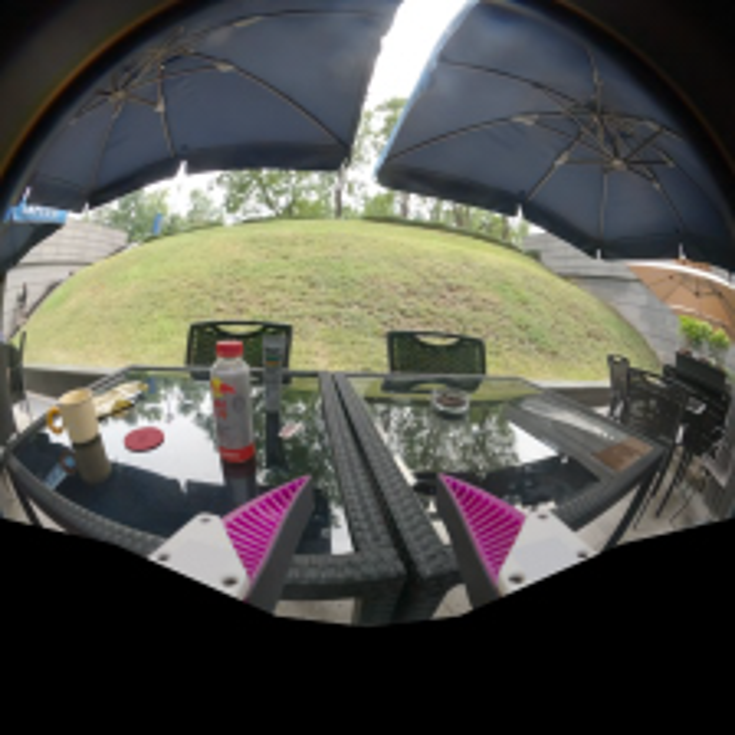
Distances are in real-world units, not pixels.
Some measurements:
Please determine how far apart point (x=454, y=165) and point (x=326, y=588) are. No need to be exact.

Roughly 2.3 metres in a straight line.

At which pixel can you see a grassy mound, and how far away, in m?

(x=329, y=280), 3.9 metres

farther from camera: point (x=375, y=280) than point (x=323, y=159)?

Yep

